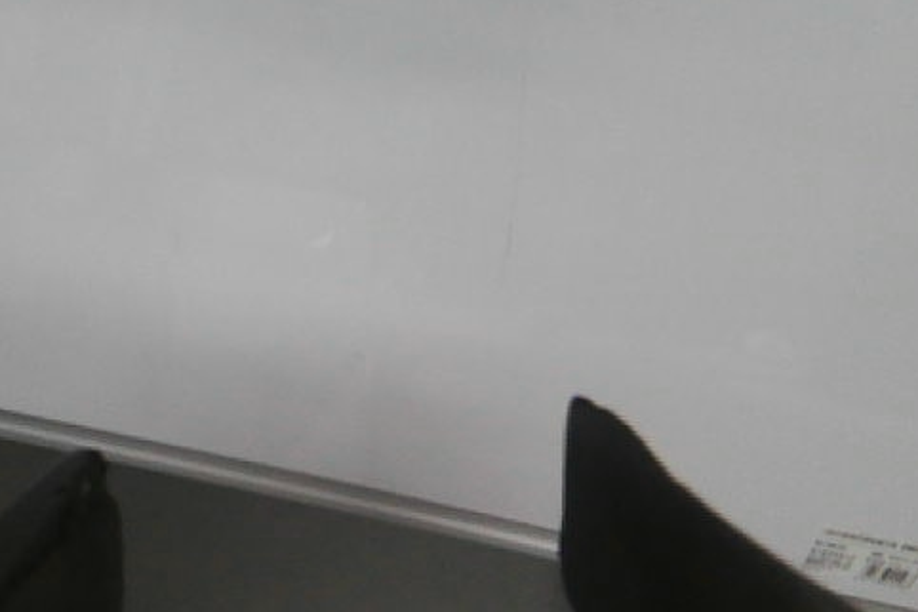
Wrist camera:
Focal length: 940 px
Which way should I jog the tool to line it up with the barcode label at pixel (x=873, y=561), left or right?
right
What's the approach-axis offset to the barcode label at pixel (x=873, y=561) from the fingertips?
235 mm
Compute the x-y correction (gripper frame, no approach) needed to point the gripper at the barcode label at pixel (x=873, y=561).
right by 226 mm; down by 191 mm
